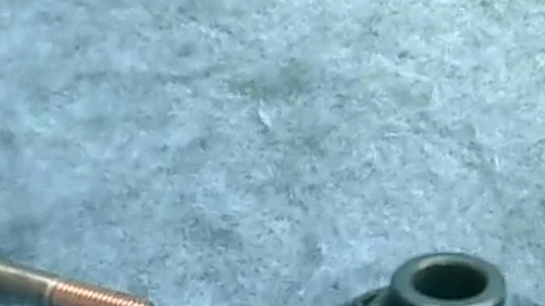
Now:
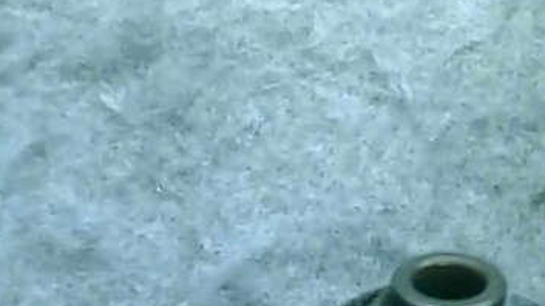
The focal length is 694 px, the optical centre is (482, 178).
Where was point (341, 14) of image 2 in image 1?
[455, 90]
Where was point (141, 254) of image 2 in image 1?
[267, 243]
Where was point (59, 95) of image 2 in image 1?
[225, 102]
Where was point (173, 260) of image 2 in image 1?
[291, 254]
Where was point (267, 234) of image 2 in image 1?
[369, 251]
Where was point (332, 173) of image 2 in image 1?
[427, 215]
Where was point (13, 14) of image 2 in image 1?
[199, 30]
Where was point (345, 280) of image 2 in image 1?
hidden
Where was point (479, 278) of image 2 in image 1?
on the gripper
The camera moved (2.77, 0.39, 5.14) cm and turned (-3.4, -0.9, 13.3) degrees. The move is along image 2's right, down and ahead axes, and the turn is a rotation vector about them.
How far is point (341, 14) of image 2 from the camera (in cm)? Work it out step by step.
Same point in image 1: (455, 90)
Lens distortion: small
Without the rotation = (455, 90) rotated by (3.4, 0.9, -13.3) degrees = (441, 56)
Parallax in x = 441 − 341 = 100 px
Pixels from centre = 441 − 482 = -41 px
Depth = (focal length × move right − pixels from centre × move ahead) / parallax = (694 × 2.77 − (-41) × 5.14) / 100 = (1922.38 − (-210.74)) / 100 = 2133.12 / 100 = 21.3 cm
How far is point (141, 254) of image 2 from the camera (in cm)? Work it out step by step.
Same point in image 1: (267, 243)
Lens distortion: small
Without the rotation = (267, 243) rotated by (3.4, 0.9, -13.3) degrees = (296, 248)
Parallax in x = 296 − 141 = 155 px
Pixels from centre = 296 − 482 = -186 px
Depth = (focal length × move right − pixels from centre × move ahead) / parallax = (694 × 2.77 − (-186) × 5.14) / 155 = (1922.38 − (-956.04)) / 155 = 2878.42 / 155 = 18.6 cm
